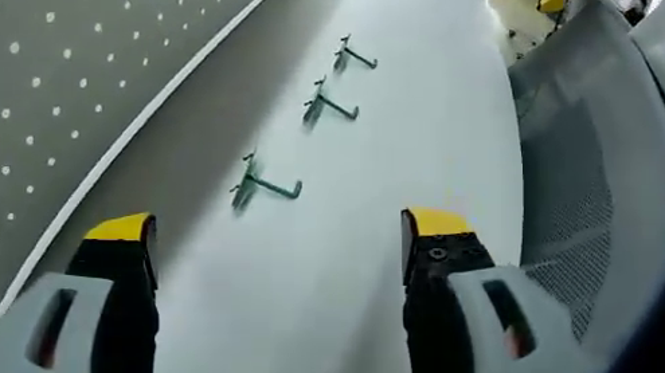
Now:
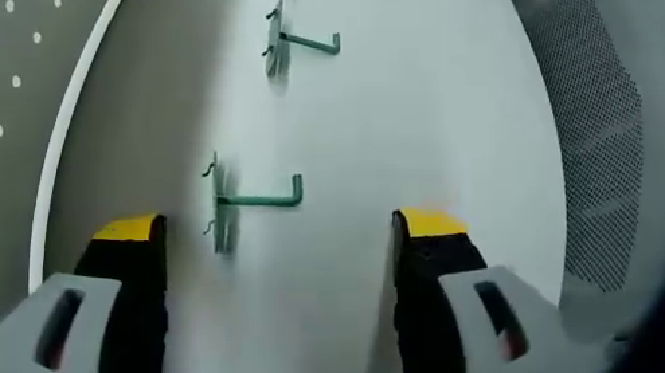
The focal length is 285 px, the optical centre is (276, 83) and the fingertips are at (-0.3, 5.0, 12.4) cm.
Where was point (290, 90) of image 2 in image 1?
[314, 134]
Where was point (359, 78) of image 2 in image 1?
[368, 138]
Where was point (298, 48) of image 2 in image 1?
[328, 108]
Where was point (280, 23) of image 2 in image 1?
[320, 89]
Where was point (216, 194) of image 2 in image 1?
[246, 172]
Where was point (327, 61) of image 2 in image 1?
[346, 122]
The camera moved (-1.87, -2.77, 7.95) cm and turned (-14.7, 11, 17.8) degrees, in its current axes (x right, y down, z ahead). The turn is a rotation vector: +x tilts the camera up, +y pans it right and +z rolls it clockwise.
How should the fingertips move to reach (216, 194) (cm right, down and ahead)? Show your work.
Match in image 1: (246, 172)
Lens distortion: small
With the camera's turn undone = (246, 172) rotated by (14.7, -11, -17.8) degrees = (210, 112)
Parallax in y = 112 - 194 = -82 px
Pixels from centre = 112 - 83 = 29 px
Depth = (focal length * move down - pixels from centre * move ahead) / parallax = (285 * (-2.77) - 29 * 7.95) / (-82) = (-789.45 - 230.55) / (-82) = -1020 / (-82) = 12.4 cm
Right of the camera ~ -2.8 cm
Down from the camera ~ 5.2 cm
From the fingertips = (right, down, depth) - fingertips = (-2.8, 5.2, 12.4) - (-0.3, 5.0, 12.4) = (-2.5, 0.2, 0.0) cm
Between the fingers? maybe
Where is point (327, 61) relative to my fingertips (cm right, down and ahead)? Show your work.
Match in image 1: (346, 122)
Lens distortion: small
With the camera's turn undone = (346, 122) rotated by (14.7, -11, -17.8) degrees = (288, 35)
Parallax in x = 288 - 327 = -39 px
Pixels from centre = 288 - 276 = 12 px
Depth = (focal length * move right - pixels from centre * move ahead) / parallax = (285 * (-1.87) - 12 * 7.95) / (-39) = (-532.95 - 95.4) / (-39) = -628.35 / (-39) = 16.1 cm
Right of the camera = (x - centre x) * depth / focal length = (327 - 276) * 16.1 / 285 = 2.9 cm
Down from the camera = (y - centre y) * depth / focal length = (61 - 83) * 16.1 / 285 = -1.2 cm
From the fingertips = (right, down, depth) - fingertips = (2.9, -1.2, 16.1) - (-0.3, 5.0, 12.4) = (3.2, -6.2, 3.7) cm
Between the fingers? no
